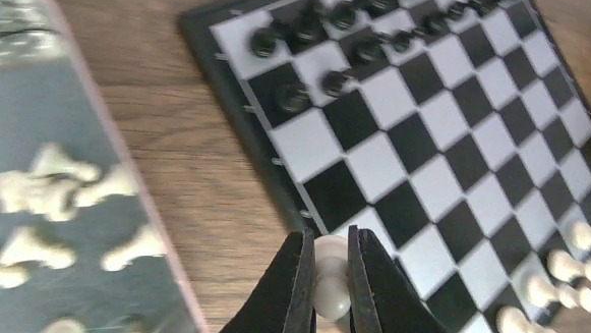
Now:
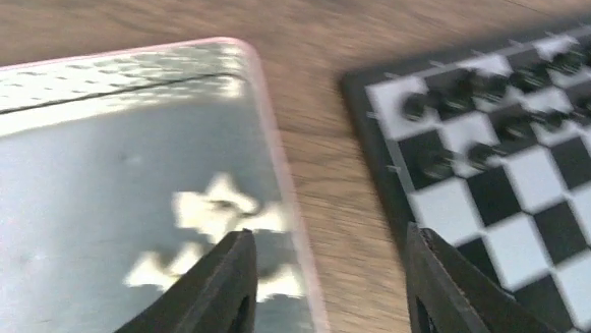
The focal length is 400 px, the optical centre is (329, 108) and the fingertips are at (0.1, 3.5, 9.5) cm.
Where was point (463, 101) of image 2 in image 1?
[313, 31]
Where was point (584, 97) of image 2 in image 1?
[426, 15]
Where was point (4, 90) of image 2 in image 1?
out of view
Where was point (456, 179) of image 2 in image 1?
[313, 110]
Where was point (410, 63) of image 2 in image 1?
out of view
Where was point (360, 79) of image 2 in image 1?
[203, 20]
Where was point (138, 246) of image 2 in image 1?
out of view
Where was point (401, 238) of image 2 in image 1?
[266, 176]
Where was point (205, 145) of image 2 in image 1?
[23, 115]
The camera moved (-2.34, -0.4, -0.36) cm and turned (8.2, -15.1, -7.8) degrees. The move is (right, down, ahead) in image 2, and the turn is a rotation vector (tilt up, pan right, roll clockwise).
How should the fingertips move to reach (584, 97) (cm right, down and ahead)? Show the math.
Same point in image 1: (426, 15)
Lens distortion: small, but the parallax is too slight for a reliable depth
Depth by eye ≈ 26.2 cm
Right of the camera ≈ 16.9 cm
Down from the camera ≈ -0.7 cm
From the fingertips = (right, down, depth) - fingertips = (16.9, -0.7, 26.2) - (0.1, 3.5, 9.5) = (16.8, -4.2, 16.7) cm
Would closing now pinch that exact spot? no
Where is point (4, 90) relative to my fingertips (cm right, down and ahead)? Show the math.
Same point in image 1: out of view, so can't triangulate
Depth by eye ≈ 17.3 cm
Right of the camera ≈ -14.3 cm
Down from the camera ≈ -0.8 cm
From the fingertips = (right, down, depth) - fingertips = (-14.3, -0.8, 17.3) - (0.1, 3.5, 9.5) = (-14.4, -4.3, 7.8) cm
Would closing now pinch that exact spot? no
